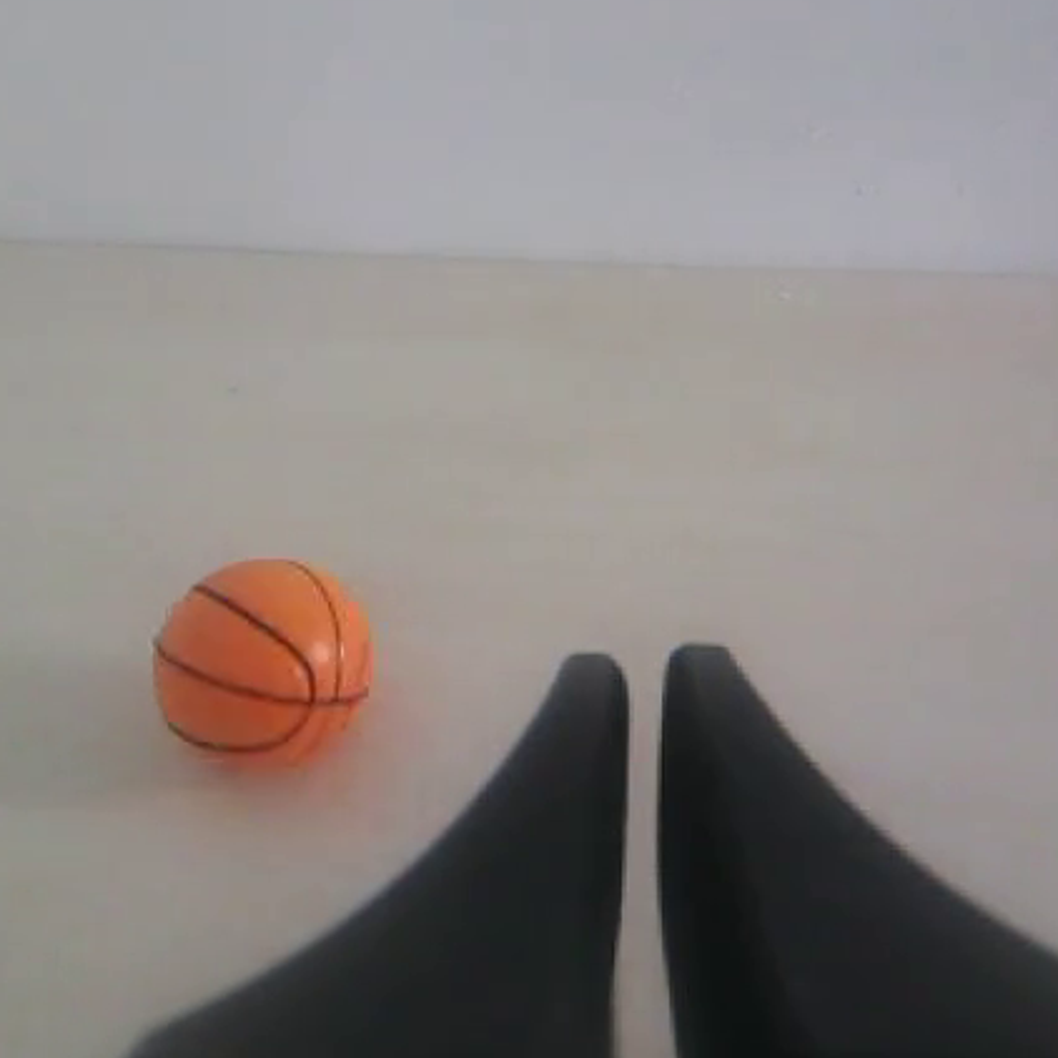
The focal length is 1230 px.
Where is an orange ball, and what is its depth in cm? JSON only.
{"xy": [267, 658], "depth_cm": 35.0}
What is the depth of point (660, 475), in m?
0.512
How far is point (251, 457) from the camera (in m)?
0.523
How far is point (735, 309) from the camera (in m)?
0.651
